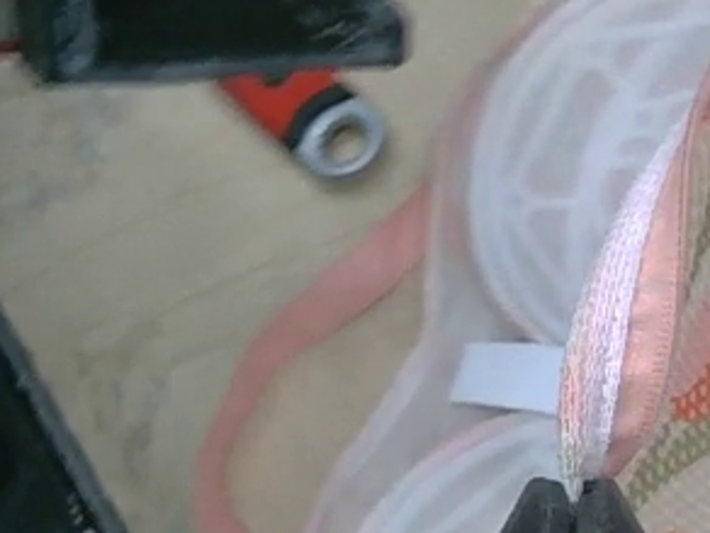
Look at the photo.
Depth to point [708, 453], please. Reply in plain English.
Close to 0.156 meters.

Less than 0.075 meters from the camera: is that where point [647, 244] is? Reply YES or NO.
NO

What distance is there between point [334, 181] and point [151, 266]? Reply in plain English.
It's about 0.078 meters.

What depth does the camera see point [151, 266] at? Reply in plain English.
About 0.429 meters from the camera.

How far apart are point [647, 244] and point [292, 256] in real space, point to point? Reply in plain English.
Close to 0.267 meters.

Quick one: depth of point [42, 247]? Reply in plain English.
Approximately 0.454 meters.

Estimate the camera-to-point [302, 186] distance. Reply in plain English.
That's 0.416 meters.

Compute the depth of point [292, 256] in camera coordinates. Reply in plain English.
Maybe 0.405 meters.

